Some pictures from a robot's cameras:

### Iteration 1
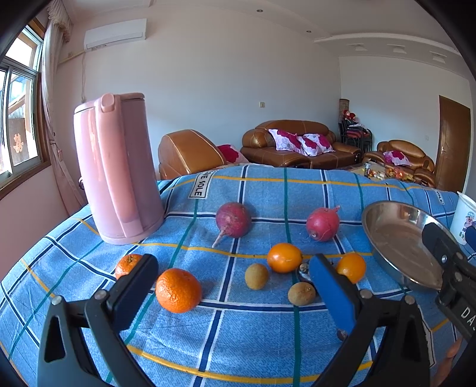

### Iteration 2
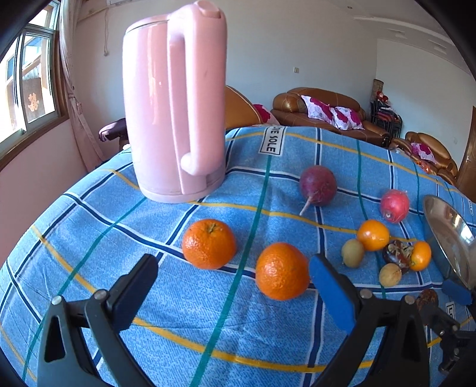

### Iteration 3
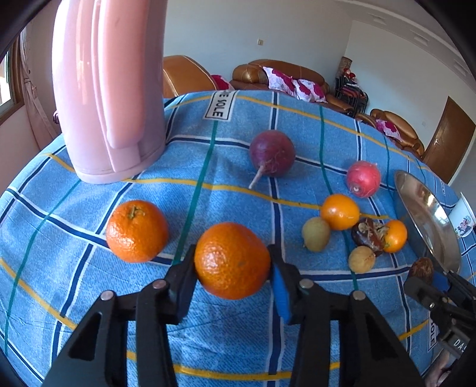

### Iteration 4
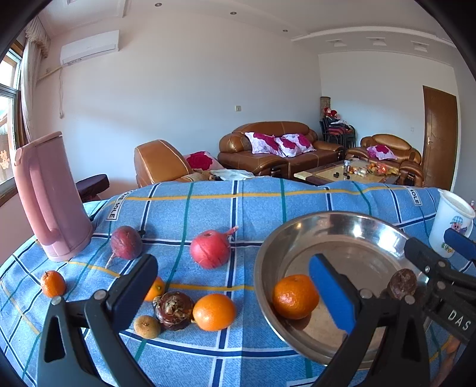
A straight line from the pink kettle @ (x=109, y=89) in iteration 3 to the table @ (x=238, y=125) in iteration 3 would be 0.18 m long.
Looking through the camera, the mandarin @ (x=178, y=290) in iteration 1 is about 0.15 m away.
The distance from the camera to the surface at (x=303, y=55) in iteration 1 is 2.49 m.
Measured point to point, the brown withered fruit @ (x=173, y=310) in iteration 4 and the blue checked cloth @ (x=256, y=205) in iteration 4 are 0.19 m apart.
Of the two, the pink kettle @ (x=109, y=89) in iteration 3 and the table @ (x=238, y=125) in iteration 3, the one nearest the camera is the pink kettle.
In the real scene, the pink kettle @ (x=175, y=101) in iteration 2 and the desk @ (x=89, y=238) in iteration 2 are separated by 0.18 m, point to point.
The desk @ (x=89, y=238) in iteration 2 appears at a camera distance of 0.16 m.
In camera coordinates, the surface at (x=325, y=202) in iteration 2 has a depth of 0.21 m.
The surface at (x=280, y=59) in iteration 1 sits 2.36 m from the camera.
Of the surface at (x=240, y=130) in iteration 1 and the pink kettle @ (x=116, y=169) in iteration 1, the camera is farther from the surface at (x=240, y=130) in iteration 1.
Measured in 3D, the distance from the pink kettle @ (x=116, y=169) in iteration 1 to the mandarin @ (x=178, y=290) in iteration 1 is 0.14 m.
